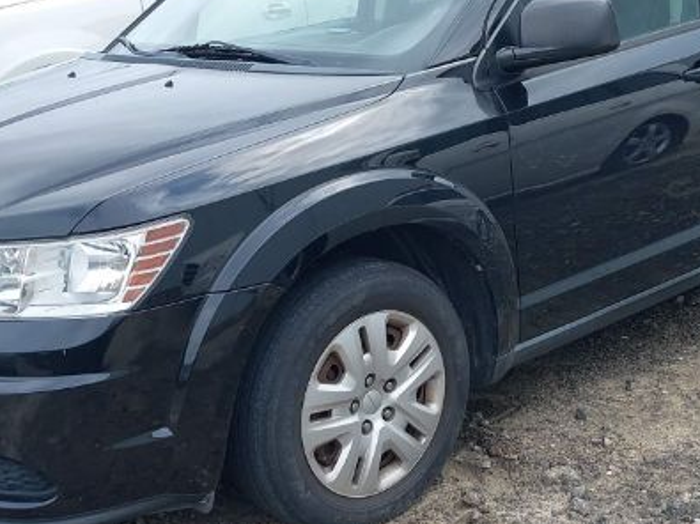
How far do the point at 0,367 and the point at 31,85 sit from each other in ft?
5.03

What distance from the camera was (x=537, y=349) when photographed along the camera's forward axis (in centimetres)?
400

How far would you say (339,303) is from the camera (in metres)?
3.30

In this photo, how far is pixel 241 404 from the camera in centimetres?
324

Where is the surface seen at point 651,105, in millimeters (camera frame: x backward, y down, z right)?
(-4154, -528, 1013)

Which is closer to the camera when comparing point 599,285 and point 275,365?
point 275,365

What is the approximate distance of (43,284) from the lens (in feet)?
9.85

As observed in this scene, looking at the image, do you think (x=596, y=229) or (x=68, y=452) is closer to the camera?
(x=68, y=452)

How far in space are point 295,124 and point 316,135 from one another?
72 millimetres

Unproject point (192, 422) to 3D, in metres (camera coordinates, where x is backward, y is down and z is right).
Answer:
(-3.11, 0.40, -0.39)

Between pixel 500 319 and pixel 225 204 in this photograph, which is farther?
pixel 500 319

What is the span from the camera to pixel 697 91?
4.32 metres

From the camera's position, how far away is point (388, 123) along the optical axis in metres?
3.49

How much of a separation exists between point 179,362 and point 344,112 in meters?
0.88

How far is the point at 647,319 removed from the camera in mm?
5157

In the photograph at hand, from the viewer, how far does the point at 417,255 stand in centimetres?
369

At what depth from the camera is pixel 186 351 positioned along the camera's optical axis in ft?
10.0

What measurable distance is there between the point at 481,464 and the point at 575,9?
1.45 metres

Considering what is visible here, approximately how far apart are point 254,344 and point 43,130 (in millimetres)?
910

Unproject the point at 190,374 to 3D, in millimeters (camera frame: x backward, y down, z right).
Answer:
(-3066, 275, -388)

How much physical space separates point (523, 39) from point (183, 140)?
1.06 m
